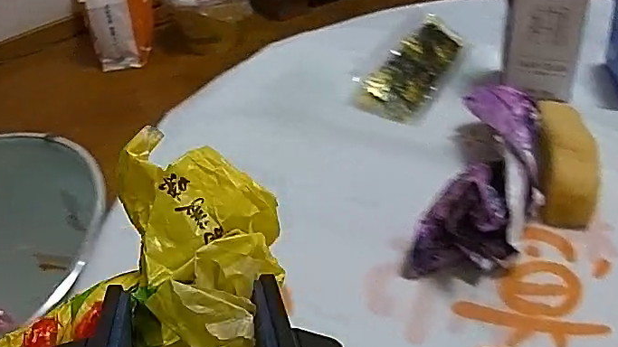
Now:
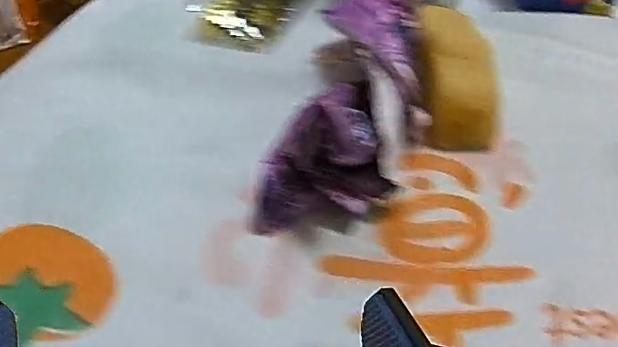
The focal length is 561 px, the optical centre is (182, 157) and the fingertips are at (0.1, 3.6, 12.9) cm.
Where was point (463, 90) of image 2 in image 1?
[571, 178]
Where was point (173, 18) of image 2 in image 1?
[332, 83]
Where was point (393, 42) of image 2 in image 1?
[522, 132]
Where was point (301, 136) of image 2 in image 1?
[451, 204]
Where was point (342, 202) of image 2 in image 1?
[476, 260]
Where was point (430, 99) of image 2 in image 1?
[545, 183]
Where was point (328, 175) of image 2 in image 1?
[468, 238]
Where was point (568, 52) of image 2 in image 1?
out of view
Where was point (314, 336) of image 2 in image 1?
out of view
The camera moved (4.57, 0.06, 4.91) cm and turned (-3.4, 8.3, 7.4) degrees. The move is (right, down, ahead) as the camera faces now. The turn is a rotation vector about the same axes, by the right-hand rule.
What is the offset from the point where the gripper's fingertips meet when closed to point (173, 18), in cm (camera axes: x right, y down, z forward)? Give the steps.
Match in image 1: (332, 83)
Lens distortion: too large to triangulate
Depth by eye ≈ 33.4 cm
Right of the camera ≈ -0.6 cm
Down from the camera ≈ -8.5 cm
Offset = (right, down, depth) - fingertips = (-0.6, -8.5, 33.4) - (0.1, 3.6, 12.9) = (-0.7, -12.1, 20.5) cm
Between the fingers? no
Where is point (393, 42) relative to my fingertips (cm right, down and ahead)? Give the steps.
Match in image 1: (522, 132)
Lens distortion: too large to triangulate
Depth by eye ≈ 23.8 cm
Right of the camera ≈ 9.5 cm
Down from the camera ≈ -5.2 cm
Offset = (right, down, depth) - fingertips = (9.5, -5.2, 23.8) - (0.1, 3.6, 12.9) = (9.4, -8.8, 10.9) cm
Between the fingers? no
